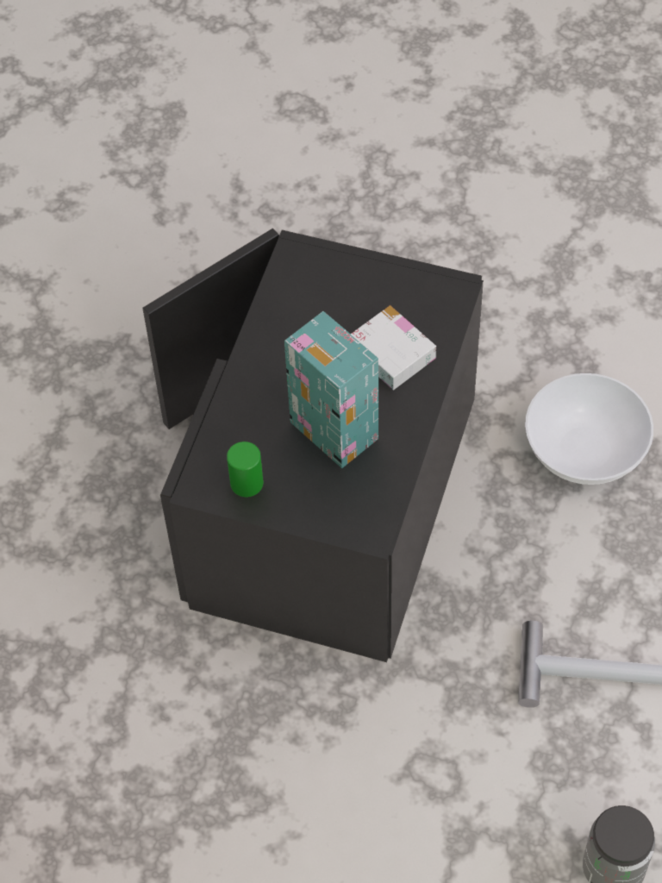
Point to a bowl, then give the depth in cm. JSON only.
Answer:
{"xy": [589, 428], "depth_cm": 258.5}

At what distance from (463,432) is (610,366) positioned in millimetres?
240

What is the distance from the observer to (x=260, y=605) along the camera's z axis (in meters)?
2.378

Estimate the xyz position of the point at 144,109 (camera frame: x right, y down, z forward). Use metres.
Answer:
(-0.293, -0.521, 2.927)

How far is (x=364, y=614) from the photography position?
2309 mm

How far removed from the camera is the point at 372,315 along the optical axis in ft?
7.752

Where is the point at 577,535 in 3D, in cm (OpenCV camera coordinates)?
(33.1, 12.6, 249.8)

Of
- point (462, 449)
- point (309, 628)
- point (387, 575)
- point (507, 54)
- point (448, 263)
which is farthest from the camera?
point (507, 54)

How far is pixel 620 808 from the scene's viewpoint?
217.2 cm

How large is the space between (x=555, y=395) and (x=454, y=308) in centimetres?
27.8

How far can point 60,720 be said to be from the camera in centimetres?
237.1

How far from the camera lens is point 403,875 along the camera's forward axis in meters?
2.252

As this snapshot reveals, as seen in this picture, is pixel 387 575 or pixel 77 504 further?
pixel 77 504

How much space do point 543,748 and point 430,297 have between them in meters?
0.584

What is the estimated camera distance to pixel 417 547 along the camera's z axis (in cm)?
239.7

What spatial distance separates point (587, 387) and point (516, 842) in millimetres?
653

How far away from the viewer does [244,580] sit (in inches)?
91.84

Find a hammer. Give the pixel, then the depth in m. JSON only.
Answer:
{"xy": [571, 667], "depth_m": 2.368}

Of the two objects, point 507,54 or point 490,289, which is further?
point 507,54
